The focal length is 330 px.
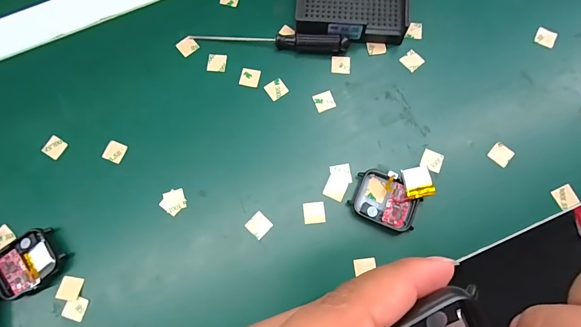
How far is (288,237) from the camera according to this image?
0.239 m

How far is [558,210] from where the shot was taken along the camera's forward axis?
9.48 inches

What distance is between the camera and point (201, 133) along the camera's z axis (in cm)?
26.3

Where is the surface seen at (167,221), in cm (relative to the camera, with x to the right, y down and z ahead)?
(-9.2, 4.4, 24.6)

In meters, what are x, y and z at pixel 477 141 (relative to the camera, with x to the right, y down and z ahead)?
(0.145, -0.017, 0.255)

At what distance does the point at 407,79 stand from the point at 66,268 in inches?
11.74

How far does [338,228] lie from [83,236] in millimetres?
190

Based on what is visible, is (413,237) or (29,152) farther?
(29,152)

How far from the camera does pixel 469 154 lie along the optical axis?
9.94 inches

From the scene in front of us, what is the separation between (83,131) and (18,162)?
0.176ft

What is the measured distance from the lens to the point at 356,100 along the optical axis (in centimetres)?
26.5

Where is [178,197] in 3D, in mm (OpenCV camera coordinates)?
(-85, 26, 249)

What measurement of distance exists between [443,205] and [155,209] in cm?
21.5

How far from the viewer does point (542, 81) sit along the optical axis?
10.36 inches

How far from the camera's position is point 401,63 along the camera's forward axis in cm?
27.1

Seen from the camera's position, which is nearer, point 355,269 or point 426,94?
point 355,269

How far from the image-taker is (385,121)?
0.260m

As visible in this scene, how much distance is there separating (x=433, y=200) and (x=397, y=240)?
41 mm

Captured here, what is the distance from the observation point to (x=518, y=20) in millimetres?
276

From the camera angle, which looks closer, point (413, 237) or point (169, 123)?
point (413, 237)

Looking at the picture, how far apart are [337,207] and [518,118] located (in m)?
0.159
